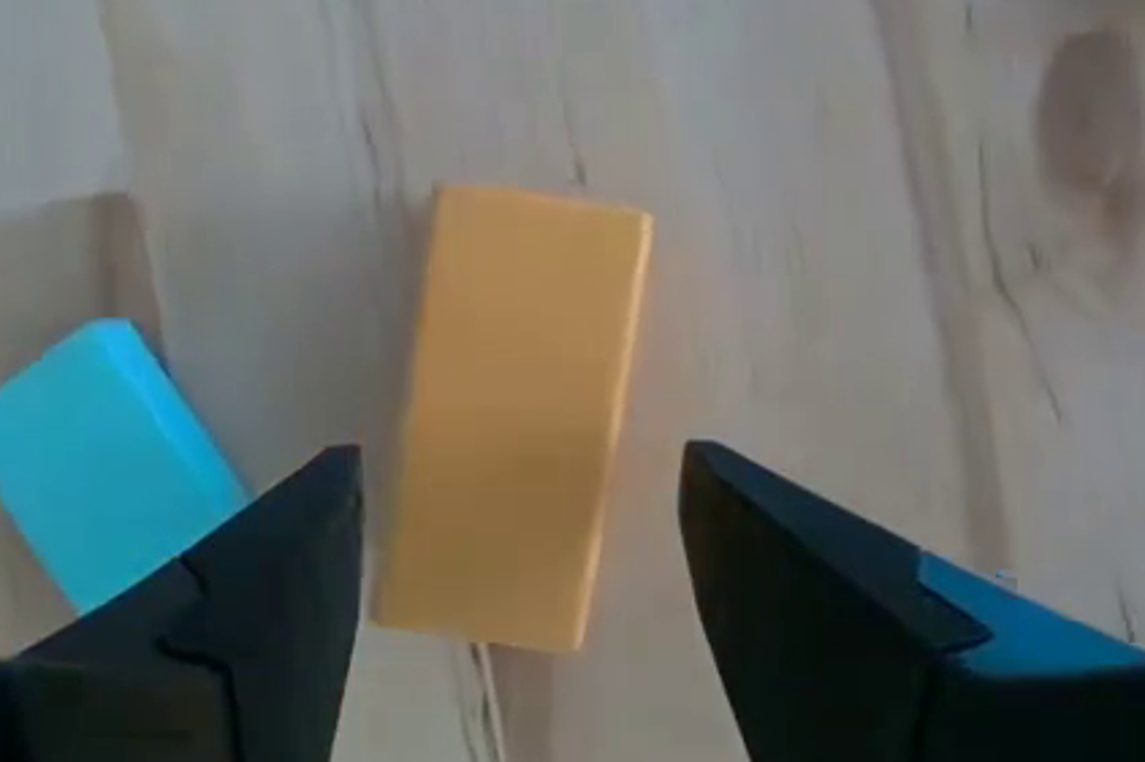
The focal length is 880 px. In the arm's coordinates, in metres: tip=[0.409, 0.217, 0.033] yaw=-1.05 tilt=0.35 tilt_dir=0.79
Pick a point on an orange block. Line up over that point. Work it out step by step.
Orange block: at (508, 413)
Spot straight below the gripper: (536, 473)
Gap right in the picture ≈ -0.004 m
Gap up in the picture ≈ 0.008 m
Picture right, in the arm's axes = (cos(yaw), sin(yaw)) = (cos(-1.05), sin(-1.05)) = (0.498, -0.867)
Picture up, in the arm's axes = (-sin(yaw), cos(yaw)) = (0.867, 0.498)
Move = gap right × picture right + gap up × picture up = -0.004 × (0.498, -0.867) + 0.008 × (0.867, 0.498) = (0.005, 0.007) m
New position = tip + move = (0.409, 0.217) + (0.005, 0.007) = (0.414, 0.224) m
Length of the move = √(0.005² + 0.007²) = 0.009 m
Lined up before moving (within 0.02 m)? 0.009 < 0.02, so yes
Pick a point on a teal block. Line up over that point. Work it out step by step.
Teal block: at (99, 462)
Spot straight below the gripper: (536, 473)
Gap right in the picture ≈ -0.067 m
Gap up in the picture ≈ -0.002 m
Picture right, in the arm's axes = (cos(yaw), sin(yaw)) = (cos(-1.05), sin(-1.05)) = (0.498, -0.867)
Picture up, in the arm's axes = (-sin(yaw), cos(yaw)) = (0.867, 0.498)
Move = gap right × picture right + gap up × picture up = -0.067 × (0.498, -0.867) + (-0.002) × (0.867, 0.498) = (-0.035, 0.057) m
New position = tip + move = (0.409, 0.217) + (-0.035, 0.057) = (0.374, 0.274) m
Length of the move = √((-0.035)² + 0.057²) = 0.067 m
Lined up before moving (within 0.02 m)? 0.067 ≥ 0.02, so no
